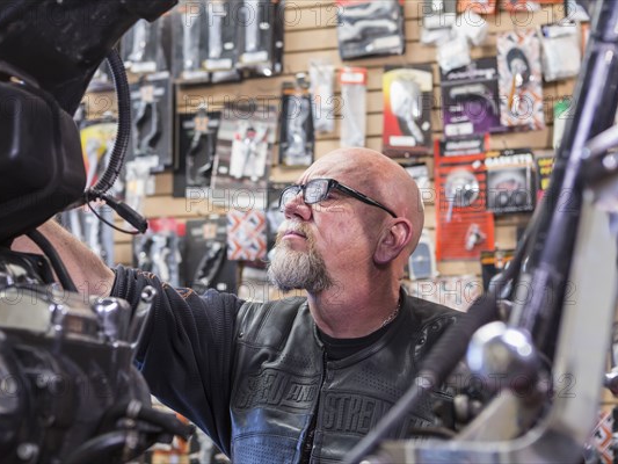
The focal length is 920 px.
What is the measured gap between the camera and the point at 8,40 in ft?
3.57

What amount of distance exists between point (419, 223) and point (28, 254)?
4.74ft

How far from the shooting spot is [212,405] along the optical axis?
2093mm

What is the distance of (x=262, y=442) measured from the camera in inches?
76.7

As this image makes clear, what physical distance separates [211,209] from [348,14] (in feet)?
3.51

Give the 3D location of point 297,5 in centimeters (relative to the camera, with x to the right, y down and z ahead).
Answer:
(-5, -105, 425)

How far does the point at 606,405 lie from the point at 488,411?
2.92m

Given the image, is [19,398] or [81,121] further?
[81,121]

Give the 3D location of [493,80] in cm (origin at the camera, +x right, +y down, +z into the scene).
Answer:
(78, -64, 389)

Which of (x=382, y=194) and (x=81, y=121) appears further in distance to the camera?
(x=81, y=121)

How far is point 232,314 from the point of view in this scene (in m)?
2.20

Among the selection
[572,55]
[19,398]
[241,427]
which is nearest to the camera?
[19,398]

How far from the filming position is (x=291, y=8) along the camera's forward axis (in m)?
4.25

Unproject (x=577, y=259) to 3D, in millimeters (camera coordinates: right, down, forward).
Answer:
(238, 24, 815)

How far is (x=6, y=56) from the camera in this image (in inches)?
43.3

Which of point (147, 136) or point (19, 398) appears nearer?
point (19, 398)

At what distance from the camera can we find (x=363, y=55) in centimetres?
408

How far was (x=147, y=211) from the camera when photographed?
4305 millimetres

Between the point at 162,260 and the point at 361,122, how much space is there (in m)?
1.07

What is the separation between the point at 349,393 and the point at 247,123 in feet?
7.89

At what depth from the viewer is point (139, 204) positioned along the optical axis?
4.27 m

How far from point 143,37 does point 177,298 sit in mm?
2512

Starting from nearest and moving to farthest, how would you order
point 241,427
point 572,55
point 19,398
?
point 19,398 → point 241,427 → point 572,55
